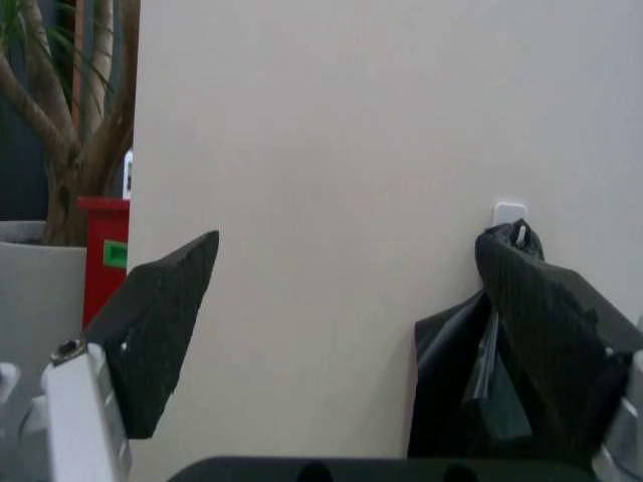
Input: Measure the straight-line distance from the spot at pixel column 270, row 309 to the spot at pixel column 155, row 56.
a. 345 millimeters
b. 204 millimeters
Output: a
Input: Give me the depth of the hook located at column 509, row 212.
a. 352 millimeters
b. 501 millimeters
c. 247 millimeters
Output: b
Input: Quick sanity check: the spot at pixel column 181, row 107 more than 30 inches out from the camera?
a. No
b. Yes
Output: a
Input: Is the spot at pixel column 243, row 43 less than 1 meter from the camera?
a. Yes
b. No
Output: a
